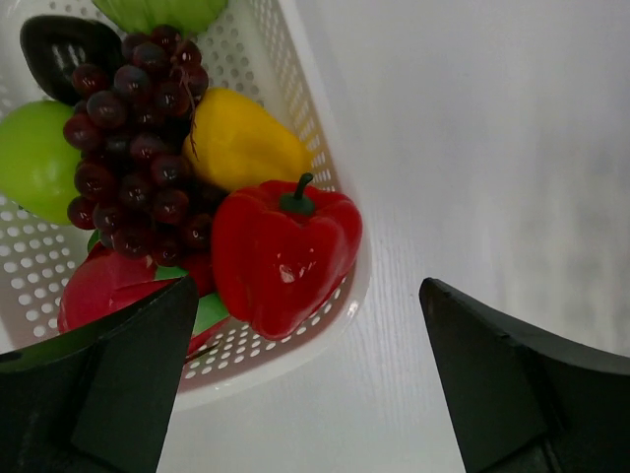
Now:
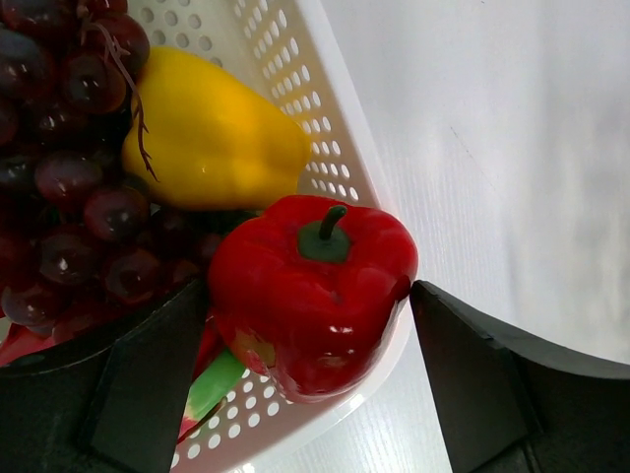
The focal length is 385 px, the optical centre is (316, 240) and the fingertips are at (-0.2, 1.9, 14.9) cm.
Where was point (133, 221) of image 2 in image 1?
[178, 175]
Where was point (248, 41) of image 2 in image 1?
[282, 89]
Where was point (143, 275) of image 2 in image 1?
[176, 206]
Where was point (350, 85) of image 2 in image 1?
[330, 112]
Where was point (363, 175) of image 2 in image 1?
[336, 174]
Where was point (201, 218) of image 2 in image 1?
[226, 193]
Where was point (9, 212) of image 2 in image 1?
[111, 165]
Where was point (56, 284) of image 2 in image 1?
[125, 207]
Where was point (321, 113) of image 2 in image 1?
[315, 133]
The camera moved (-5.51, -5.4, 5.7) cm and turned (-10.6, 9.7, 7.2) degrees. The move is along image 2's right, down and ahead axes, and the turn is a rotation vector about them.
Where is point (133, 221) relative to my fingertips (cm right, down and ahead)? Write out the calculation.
Match in image 1: (178, 175)
Lens distortion: small
Corrected for the turn = (178, 175) rotated by (10.6, -9.7, -7.2) degrees = (77, 115)
Parallax in y = 115 - 221 = -106 px
Pixels from centre = 115 - 240 = -125 px
Depth = (focal length × move down - pixels from centre × move ahead) / parallax = (385 × (-5.4) - (-125) × 5.7) / (-106) = (-2079 - (-712.5)) / (-106) = -1366.5 / (-106) = 12.9 cm
Right of the camera = (x - centre x) × depth / focal length = (133 - 316) × 12.9 / 385 = -6.1 cm
Down from the camera = (y - centre y) × depth / focal length = (221 - 240) × 12.9 / 385 = -0.6 cm
From the fingertips = (right, down, depth) - fingertips = (-6.1, -0.6, 12.9) - (-0.2, 1.9, 14.9) = (-5.9, -2.5, -2.0) cm
Between the fingers? no
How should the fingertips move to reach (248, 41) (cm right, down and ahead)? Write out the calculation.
Match in image 1: (282, 89)
Lens distortion: small
Corrected for the turn = (282, 89) rotated by (10.6, -9.7, -7.2) degrees = (181, 3)
Parallax in x = 181 - 248 = -67 px
Pixels from centre = 181 - 316 = -135 px
Depth = (focal length × move right - pixels from centre × move ahead) / parallax = (385 × (-5.51) - (-135) × 5.7) / (-67) = (-2121.35 - (-769.5)) / (-67) = -1351.85 / (-67) = 20.2 cm
Right of the camera = (x - centre x) × depth / focal length = (248 - 316) × 20.2 / 385 = -3.6 cm
Down from the camera = (y - centre y) × depth / focal length = (41 - 240) × 20.2 / 385 = -10.4 cm
From the fingertips = (right, down, depth) - fingertips = (-3.6, -10.4, 20.2) - (-0.2, 1.9, 14.9) = (-3.4, -12.3, 5.3) cm
Between the fingers? no
